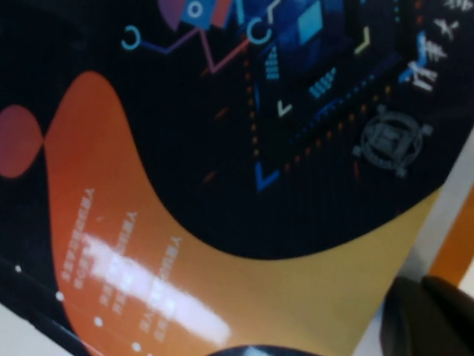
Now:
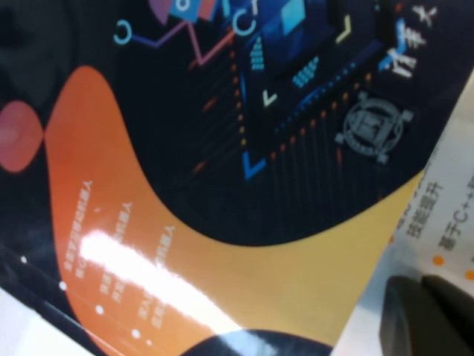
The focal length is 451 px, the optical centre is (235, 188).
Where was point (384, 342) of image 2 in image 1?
on the gripper
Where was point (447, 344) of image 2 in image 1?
on the gripper
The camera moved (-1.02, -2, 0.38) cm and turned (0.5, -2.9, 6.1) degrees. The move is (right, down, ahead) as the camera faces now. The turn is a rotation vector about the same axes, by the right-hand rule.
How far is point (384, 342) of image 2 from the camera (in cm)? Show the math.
In image 1: it moves with the camera, so can't triangulate
Estimated depth ≈ 11.7 cm
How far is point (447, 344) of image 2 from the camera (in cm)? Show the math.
In image 1: it moves with the camera, so can't triangulate
Estimated depth ≈ 8.3 cm
